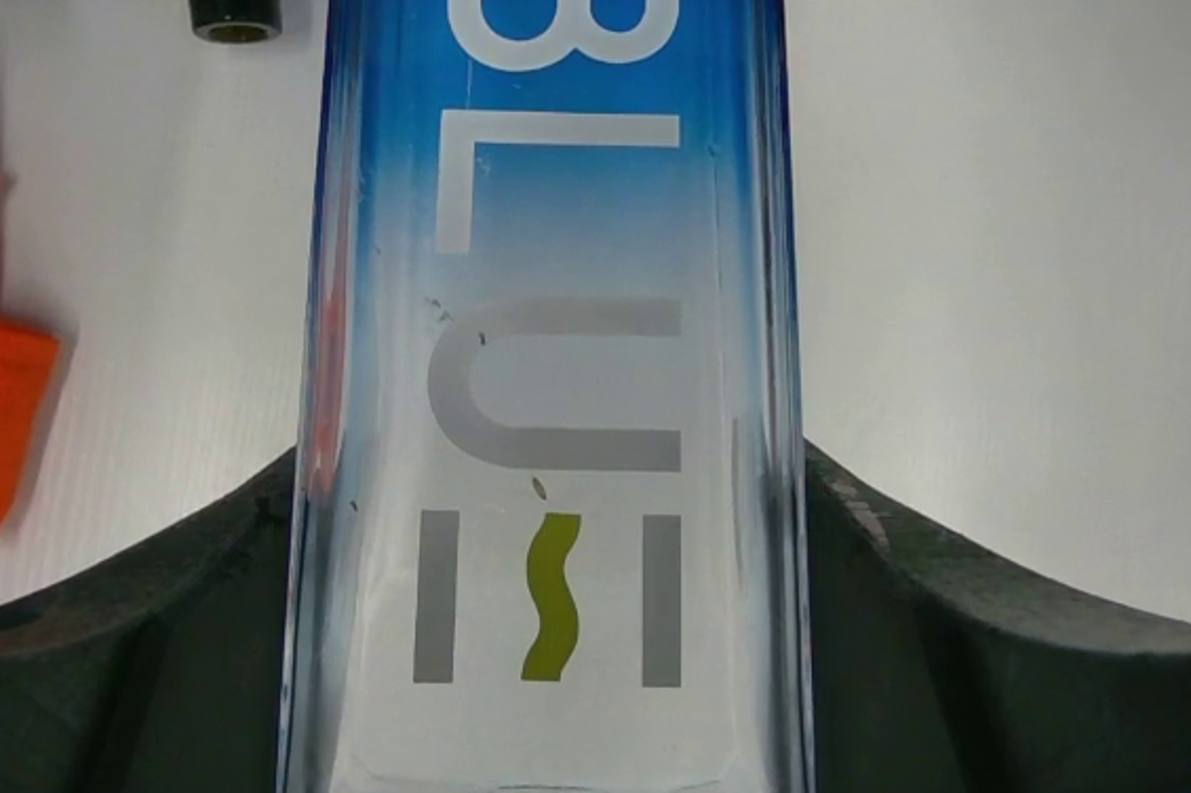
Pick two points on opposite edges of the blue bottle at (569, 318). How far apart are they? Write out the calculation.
Actual size: about 5.7 cm
Edges: (310, 318), (793, 318)
Size in pixels = 793 - 310 = 483 px
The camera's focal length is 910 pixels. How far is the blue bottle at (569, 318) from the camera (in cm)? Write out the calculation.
Depth = focal length * actual size / size in pixels = 910 * 5.7 / 483 = 10.7 cm
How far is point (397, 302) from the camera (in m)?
0.106
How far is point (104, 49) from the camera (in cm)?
32.7
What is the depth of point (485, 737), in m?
0.096
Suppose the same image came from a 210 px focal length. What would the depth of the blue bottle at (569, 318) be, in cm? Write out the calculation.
Depth = focal length * actual size / size in pixels = 210 * 5.7 / 483 = 2.5 cm
